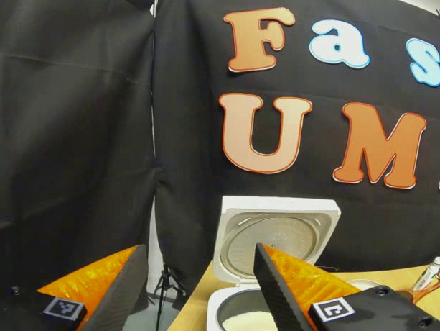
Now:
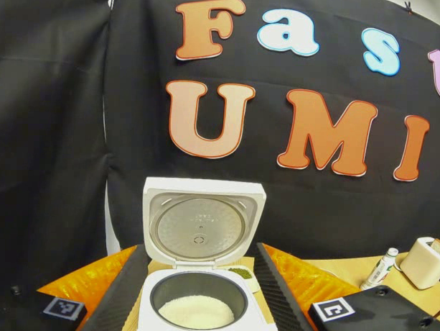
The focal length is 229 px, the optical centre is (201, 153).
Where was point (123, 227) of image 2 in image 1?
[169, 243]
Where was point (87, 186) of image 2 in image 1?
[135, 200]
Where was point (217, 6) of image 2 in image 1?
[266, 16]
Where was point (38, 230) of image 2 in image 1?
[83, 246]
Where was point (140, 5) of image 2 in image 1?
[184, 14]
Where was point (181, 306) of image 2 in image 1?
[244, 322]
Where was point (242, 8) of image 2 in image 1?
[291, 19]
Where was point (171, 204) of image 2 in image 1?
[249, 224]
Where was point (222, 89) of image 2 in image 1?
[278, 102]
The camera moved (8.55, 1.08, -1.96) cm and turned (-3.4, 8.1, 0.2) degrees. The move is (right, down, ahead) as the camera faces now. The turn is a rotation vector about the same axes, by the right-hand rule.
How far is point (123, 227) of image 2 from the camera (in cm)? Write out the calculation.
Match in image 1: (169, 243)
Lens distortion: too large to triangulate
Depth by eye ≈ 101.5 cm
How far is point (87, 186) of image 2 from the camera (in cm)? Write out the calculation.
Match in image 1: (135, 200)
Lens distortion: too large to triangulate
Depth by eye ≈ 84.1 cm
